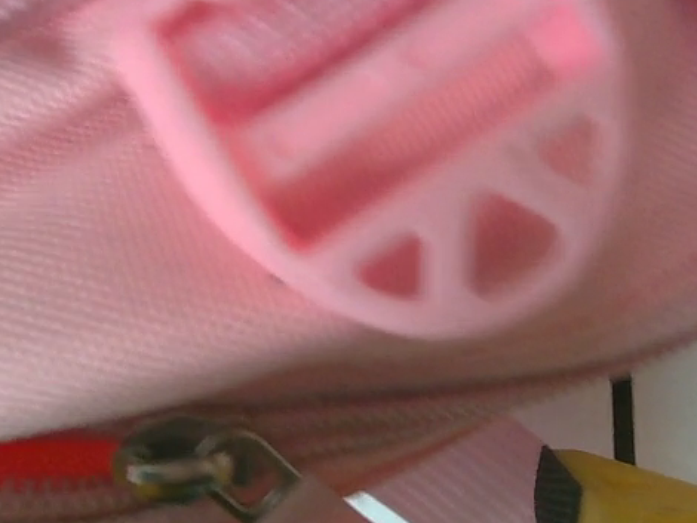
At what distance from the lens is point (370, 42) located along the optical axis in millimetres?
70

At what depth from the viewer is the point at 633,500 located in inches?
2.75

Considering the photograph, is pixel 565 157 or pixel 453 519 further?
pixel 453 519

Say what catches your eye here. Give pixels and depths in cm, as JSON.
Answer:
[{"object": "student bag", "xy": [54, 248], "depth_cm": 7.3}]

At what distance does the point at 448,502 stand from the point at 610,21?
0.08 metres

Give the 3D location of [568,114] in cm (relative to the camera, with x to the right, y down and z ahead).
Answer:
(2.6, -1.7, 6.8)

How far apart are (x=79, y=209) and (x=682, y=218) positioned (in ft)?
0.26

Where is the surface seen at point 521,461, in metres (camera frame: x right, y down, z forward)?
(0.031, 0.036, 0.104)

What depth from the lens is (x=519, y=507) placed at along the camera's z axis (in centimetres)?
10.3

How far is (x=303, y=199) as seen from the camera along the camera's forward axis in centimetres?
7.0

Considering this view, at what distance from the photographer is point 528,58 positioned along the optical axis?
0.222 ft

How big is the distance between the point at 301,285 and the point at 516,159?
2.9cm

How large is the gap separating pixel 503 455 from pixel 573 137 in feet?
0.20

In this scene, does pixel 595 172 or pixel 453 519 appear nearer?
pixel 595 172

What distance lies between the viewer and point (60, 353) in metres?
0.07

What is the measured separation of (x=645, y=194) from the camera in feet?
0.24

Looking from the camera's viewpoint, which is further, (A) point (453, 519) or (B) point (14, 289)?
(A) point (453, 519)

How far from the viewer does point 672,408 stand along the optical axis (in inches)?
4.13
